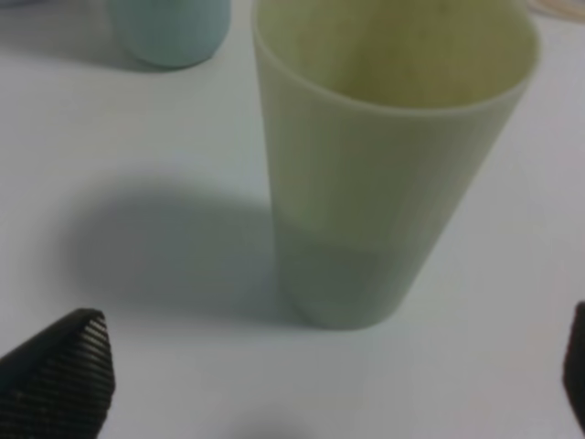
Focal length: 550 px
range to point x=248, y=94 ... 0.247 meters.
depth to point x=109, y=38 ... 0.273 meters.
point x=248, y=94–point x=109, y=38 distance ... 0.081 meters.
